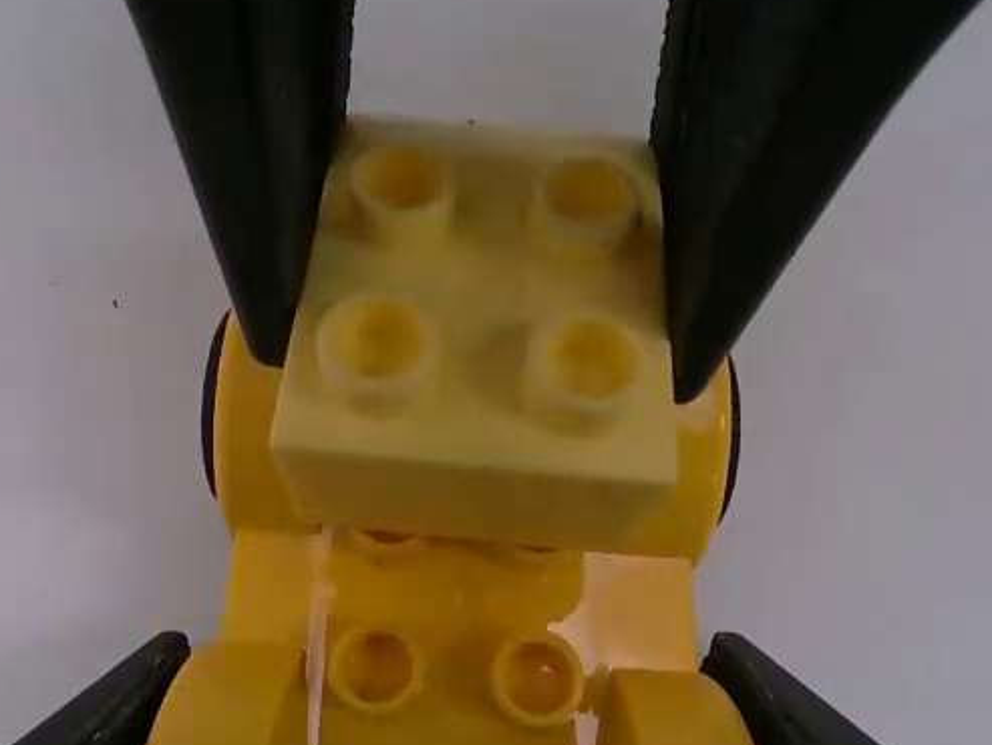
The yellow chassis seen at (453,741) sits 1.5 cm from the gripper's fingertips.
